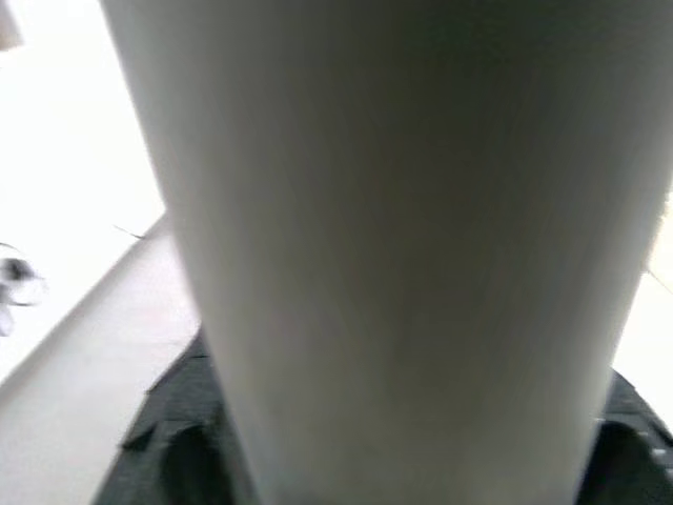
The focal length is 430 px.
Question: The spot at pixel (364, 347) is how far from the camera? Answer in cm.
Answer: It's roughly 5.4 centimetres from the lens.

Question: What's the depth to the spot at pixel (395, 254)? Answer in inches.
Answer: I'd say 1.9 inches.

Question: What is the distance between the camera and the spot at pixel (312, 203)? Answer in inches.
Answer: It's roughly 1.9 inches from the lens.

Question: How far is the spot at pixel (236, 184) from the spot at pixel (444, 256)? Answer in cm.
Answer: Around 2.6 centimetres.

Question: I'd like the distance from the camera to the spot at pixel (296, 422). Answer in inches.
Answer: Close to 2.4 inches.

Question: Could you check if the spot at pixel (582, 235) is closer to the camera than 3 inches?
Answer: Yes.

